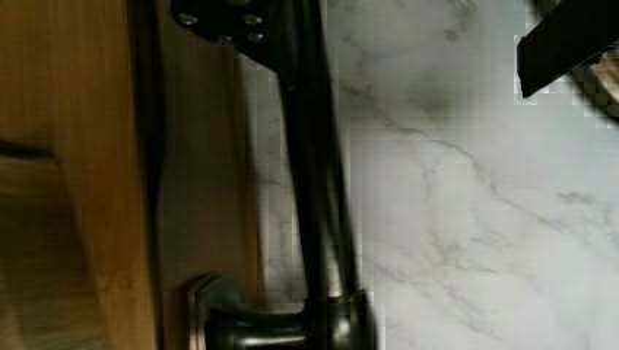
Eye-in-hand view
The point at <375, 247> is 0.0 centimetres above the counter.
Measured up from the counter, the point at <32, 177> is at 14.6 centimetres.
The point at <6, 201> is 15.6 centimetres above the counter.
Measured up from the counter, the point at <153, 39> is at 11.7 centimetres.
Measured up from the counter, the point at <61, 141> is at 13.3 centimetres.
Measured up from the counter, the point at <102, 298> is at 13.2 centimetres.
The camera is 25.4 centimetres above the counter.
